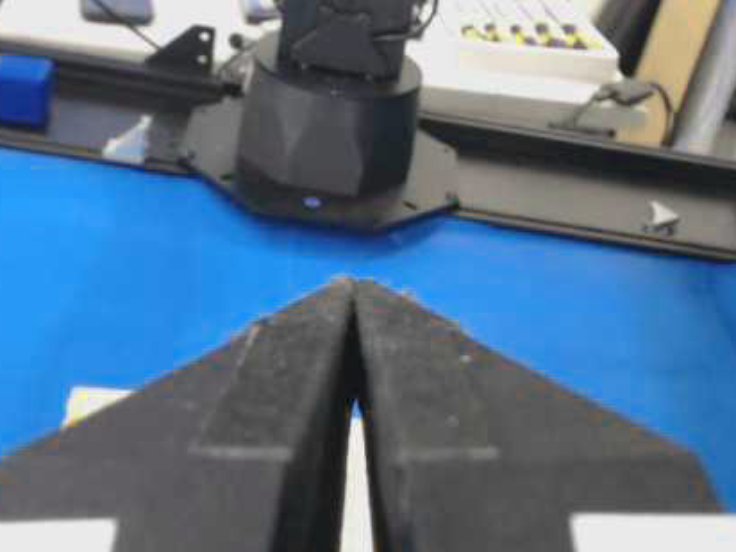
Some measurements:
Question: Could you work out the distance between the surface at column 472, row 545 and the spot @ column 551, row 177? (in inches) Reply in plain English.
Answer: My estimate is 33.1 inches.

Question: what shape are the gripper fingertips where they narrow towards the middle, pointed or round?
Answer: pointed

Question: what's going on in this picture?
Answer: a dark two-fingered gripper is held over a bright blue surface, with a black robot-like base mounted on a dark frame behind it and some clutter at the back.

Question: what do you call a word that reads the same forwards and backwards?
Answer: a palindrome

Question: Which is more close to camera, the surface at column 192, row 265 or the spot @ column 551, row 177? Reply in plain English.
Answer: That's the surface at column 192, row 265.

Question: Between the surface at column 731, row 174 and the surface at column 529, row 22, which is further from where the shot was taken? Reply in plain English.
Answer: It would be the surface at column 529, row 22.

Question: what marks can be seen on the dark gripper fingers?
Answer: small pale scuffs and specks

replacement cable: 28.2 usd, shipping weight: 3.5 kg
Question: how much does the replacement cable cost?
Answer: 28.2 usd

